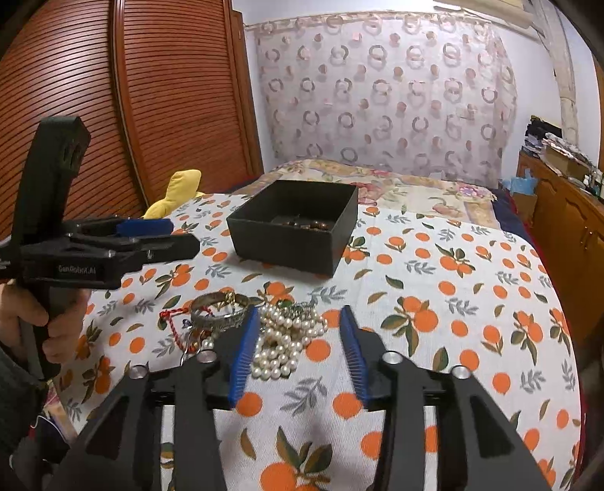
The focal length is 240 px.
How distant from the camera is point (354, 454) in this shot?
0.107 meters

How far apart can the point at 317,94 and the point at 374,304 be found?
2.124 m

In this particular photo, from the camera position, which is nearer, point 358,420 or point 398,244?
point 358,420

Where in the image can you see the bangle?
(220, 307)

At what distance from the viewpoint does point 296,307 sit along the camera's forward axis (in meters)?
0.206

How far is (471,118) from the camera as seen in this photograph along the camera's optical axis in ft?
4.468

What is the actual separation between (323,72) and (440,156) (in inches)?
48.68

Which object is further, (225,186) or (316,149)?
(316,149)

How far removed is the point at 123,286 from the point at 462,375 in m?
0.377

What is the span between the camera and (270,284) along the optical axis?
0.254 metres

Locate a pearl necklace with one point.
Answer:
[285,340]

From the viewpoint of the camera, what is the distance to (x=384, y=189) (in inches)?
44.74

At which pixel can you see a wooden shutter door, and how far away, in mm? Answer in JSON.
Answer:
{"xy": [146, 93], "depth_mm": 642}

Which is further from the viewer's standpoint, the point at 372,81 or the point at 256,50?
the point at 256,50

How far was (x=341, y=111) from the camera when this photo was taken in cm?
182.6

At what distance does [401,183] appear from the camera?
3.910 feet

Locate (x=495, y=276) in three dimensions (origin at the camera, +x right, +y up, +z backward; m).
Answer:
(0.235, -0.035, -0.217)

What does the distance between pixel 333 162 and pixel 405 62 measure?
1.156 meters

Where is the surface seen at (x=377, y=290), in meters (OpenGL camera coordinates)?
(0.076, -0.045, -0.229)

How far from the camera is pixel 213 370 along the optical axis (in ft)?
0.231
